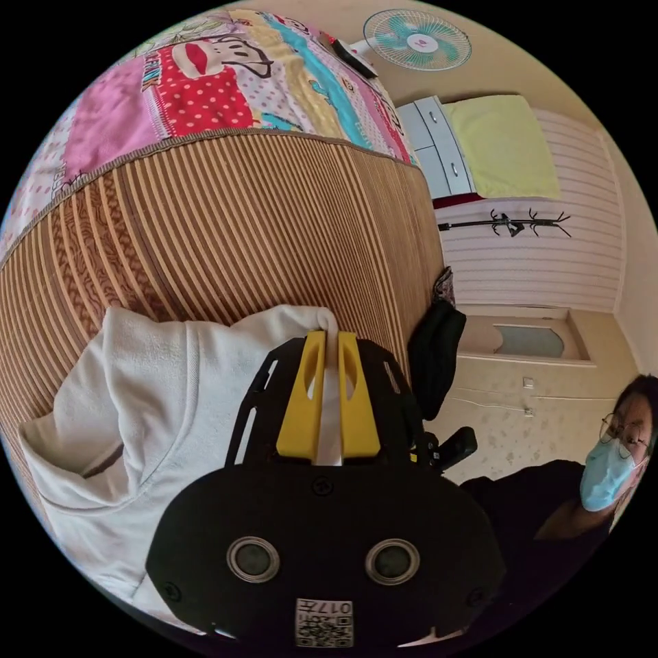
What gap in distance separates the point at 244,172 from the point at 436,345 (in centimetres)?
61.5

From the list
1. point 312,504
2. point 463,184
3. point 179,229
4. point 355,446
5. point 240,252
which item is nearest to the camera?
point 312,504

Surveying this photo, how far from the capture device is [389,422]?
0.233ft

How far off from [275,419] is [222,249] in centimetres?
14.9

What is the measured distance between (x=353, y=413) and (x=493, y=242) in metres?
2.545

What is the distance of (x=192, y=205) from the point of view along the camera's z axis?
0.375ft

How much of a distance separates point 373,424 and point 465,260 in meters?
2.590

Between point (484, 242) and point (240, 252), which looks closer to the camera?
point (240, 252)

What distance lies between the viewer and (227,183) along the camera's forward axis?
0.132m

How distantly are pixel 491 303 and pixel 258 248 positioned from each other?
2.858 meters

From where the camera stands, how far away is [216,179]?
12.4 centimetres

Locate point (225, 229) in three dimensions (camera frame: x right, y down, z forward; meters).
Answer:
(-0.094, -0.094, 0.141)

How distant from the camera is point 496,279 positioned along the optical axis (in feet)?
5.870

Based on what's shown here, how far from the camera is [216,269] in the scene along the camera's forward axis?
0.464ft

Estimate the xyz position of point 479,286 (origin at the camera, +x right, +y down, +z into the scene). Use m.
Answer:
(1.865, -0.628, 1.991)

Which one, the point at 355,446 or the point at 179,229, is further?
the point at 179,229

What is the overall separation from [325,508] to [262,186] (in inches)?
9.68

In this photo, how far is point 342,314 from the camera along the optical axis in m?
0.275

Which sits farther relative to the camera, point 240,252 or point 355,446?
point 240,252

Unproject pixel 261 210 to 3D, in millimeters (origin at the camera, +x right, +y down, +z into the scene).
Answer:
(-72, -127, 165)

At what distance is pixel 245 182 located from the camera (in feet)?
0.476

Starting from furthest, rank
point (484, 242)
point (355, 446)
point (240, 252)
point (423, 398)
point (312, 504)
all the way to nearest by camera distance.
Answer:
1. point (484, 242)
2. point (423, 398)
3. point (240, 252)
4. point (355, 446)
5. point (312, 504)

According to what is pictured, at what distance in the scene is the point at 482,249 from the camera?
1687 mm
